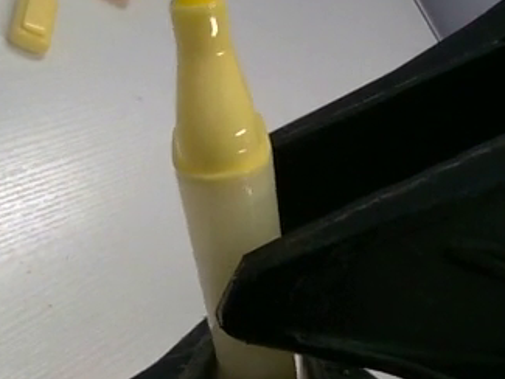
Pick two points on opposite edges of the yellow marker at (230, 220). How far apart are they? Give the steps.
Physical size ~ 1.4 cm
Opposite edges: (188, 229), (277, 211)
Size in pixels = sqrt((277 - 188)**2 + (229 - 211)**2) = 91 px
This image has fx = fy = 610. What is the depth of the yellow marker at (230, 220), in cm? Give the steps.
Depth = focal length * physical size / size in pixels = 610 * 1.4 / 91 = 9.4 cm
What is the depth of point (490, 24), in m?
0.116
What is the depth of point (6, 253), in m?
0.332
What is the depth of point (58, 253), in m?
0.350
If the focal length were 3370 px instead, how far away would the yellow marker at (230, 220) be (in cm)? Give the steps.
Depth = focal length * physical size / size in pixels = 3370 * 1.4 / 91 = 51.8 cm
